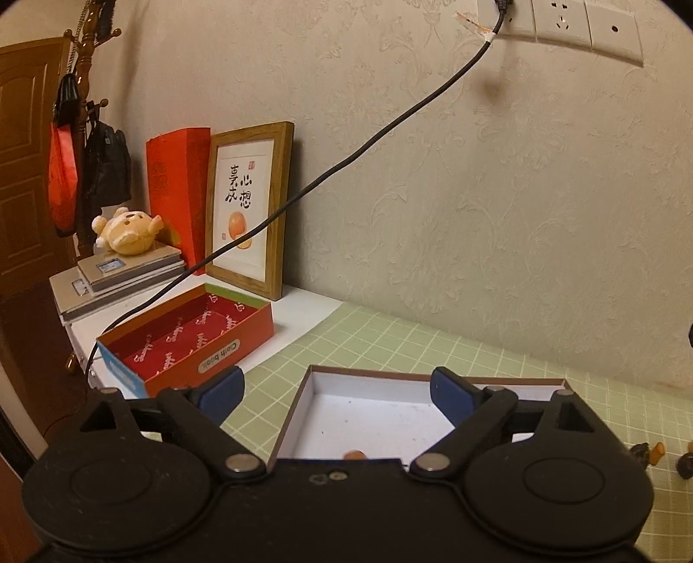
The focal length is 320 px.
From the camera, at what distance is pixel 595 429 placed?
6.3 centimetres

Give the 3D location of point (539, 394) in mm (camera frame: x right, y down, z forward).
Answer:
(246, 125, 329)

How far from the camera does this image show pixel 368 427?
335 millimetres

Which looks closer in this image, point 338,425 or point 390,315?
point 338,425

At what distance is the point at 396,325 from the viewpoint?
1.712 ft

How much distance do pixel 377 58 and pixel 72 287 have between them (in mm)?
839

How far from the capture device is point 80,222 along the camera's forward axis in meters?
0.834

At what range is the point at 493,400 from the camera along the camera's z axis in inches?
3.42

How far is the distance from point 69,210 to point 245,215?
69.6 centimetres

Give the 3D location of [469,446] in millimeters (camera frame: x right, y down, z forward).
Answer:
(30, 36, 66)

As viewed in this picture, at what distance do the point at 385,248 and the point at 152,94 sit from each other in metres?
0.952

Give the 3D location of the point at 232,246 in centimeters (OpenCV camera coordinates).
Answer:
(-13.1, -5.7, 37.1)

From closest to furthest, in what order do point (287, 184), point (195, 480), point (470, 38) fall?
point (195, 480) < point (470, 38) < point (287, 184)

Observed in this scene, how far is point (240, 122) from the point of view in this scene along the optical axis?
0.623m

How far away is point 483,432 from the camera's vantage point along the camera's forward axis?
7.1 cm

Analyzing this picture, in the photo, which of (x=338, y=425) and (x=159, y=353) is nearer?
(x=338, y=425)

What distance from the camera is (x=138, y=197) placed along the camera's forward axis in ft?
3.336

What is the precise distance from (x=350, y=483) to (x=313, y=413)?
1.035 ft

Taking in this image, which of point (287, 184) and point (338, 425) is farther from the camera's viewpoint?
point (287, 184)

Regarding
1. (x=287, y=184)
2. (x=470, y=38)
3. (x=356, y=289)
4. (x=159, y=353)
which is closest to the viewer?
(x=470, y=38)

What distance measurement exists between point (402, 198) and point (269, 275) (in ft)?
0.936

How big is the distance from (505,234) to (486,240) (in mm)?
33

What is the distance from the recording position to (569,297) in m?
0.394
